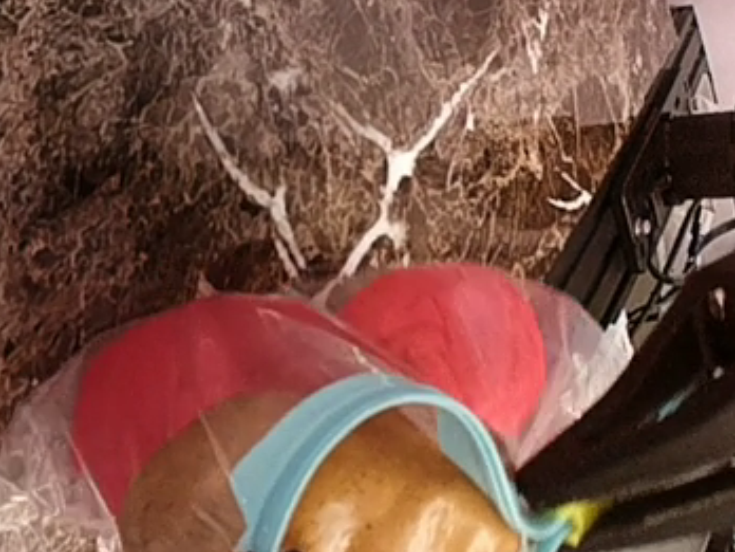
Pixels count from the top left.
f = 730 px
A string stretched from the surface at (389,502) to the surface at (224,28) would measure 168 mm.
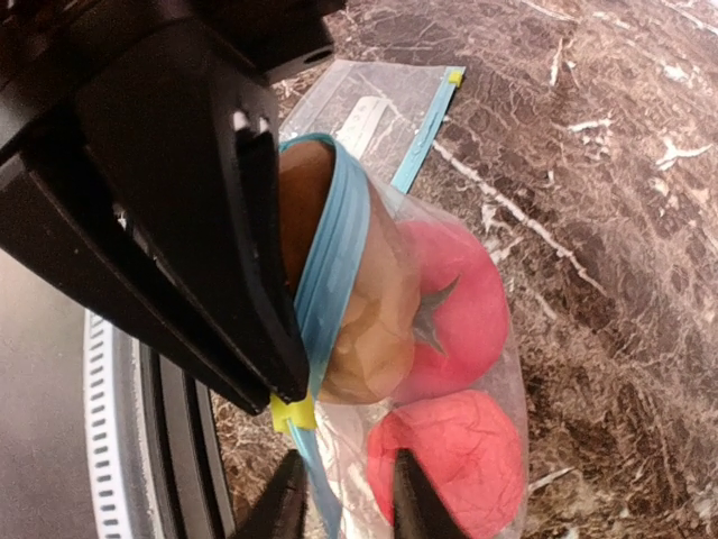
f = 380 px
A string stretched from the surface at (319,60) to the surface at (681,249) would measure 234 mm.
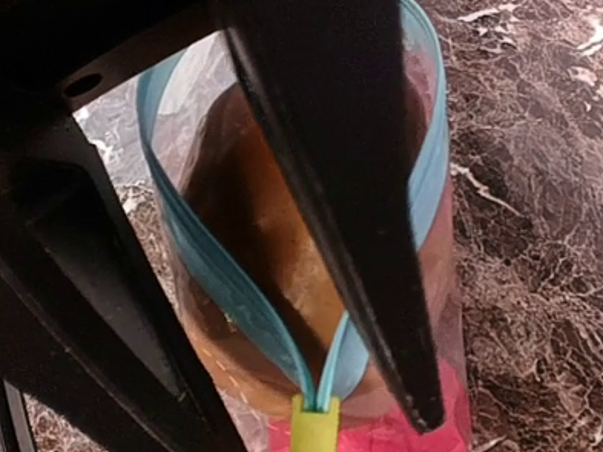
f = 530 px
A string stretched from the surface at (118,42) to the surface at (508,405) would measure 178 mm.
